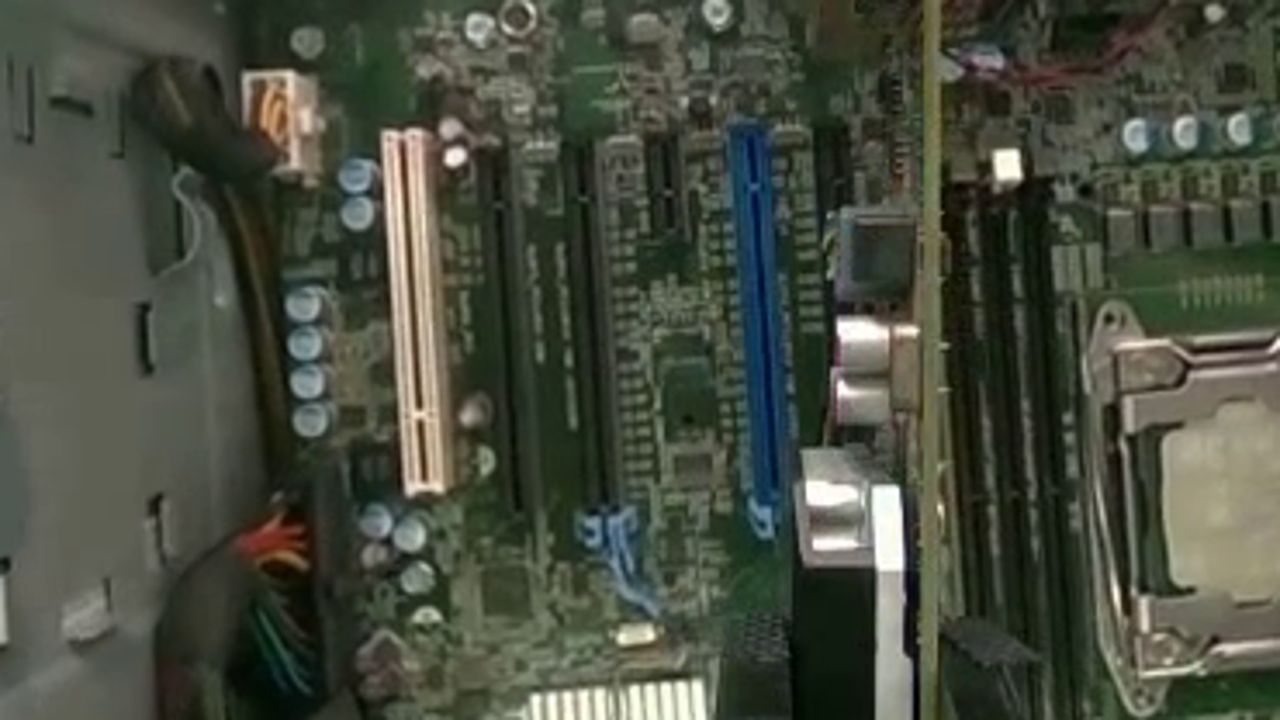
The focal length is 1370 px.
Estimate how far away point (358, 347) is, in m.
0.329
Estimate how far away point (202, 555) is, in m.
0.287
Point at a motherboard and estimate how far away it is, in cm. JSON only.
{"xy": [624, 389], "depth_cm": 33.4}
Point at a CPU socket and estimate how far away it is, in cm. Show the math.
Location: (1243, 493)
Endpoints: (1227, 334), (1257, 665)
Apparent span = √((1257 − 1227)² + (665 − 334)²) = 332 px
Real span ≈ 8.2 cm
Depth = focal length × real span ÷ apparent span = 1370 × 8.2 ÷ 332 = 33.8 cm
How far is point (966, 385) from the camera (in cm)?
33.6
